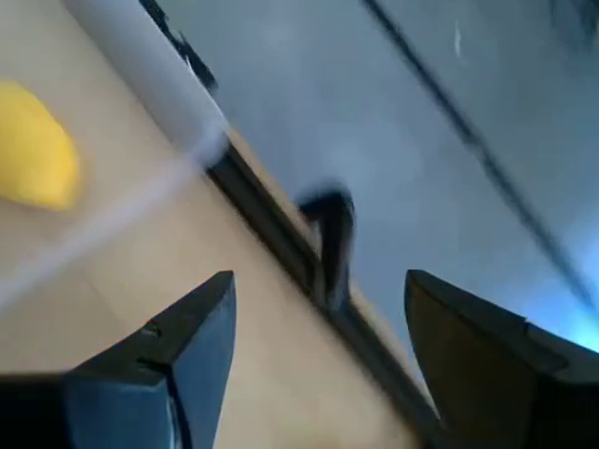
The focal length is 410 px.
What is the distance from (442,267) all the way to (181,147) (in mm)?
1351

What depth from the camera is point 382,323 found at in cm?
28.2

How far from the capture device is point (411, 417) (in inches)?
11.29

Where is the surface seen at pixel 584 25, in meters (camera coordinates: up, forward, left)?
(1.005, 2.111, -1.436)

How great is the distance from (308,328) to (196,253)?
91mm

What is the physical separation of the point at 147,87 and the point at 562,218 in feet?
6.379

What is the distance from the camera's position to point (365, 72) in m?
1.473

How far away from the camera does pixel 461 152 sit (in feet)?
5.237

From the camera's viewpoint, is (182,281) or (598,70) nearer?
(182,281)

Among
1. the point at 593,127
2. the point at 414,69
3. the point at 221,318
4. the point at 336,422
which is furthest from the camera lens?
the point at 593,127

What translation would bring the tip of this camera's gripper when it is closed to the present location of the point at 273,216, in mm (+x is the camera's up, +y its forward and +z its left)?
(23, 153, 21)

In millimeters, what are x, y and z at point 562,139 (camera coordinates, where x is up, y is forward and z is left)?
(383, 1869, -1172)

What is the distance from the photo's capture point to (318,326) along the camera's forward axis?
278mm

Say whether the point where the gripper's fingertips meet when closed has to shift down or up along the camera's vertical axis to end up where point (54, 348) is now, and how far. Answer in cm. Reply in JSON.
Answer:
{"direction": "down", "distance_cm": 4.9}

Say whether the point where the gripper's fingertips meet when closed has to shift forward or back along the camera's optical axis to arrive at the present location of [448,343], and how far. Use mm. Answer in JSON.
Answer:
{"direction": "back", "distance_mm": 26}

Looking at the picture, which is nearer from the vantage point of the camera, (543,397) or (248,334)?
(543,397)

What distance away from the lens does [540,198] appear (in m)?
1.738

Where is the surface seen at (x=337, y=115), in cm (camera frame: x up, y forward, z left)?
(37.1, 138.7, -12.7)

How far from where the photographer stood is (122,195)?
9.37 inches

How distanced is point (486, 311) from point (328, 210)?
0.181 m

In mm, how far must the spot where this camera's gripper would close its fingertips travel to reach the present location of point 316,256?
152

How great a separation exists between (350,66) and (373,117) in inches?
7.91

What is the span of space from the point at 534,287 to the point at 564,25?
134.6 centimetres

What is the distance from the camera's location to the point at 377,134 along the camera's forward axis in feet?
4.739

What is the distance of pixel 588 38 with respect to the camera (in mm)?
2104

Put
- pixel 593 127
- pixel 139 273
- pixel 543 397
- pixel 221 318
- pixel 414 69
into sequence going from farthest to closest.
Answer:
pixel 593 127 > pixel 414 69 > pixel 139 273 > pixel 221 318 > pixel 543 397

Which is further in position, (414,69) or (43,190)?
(414,69)
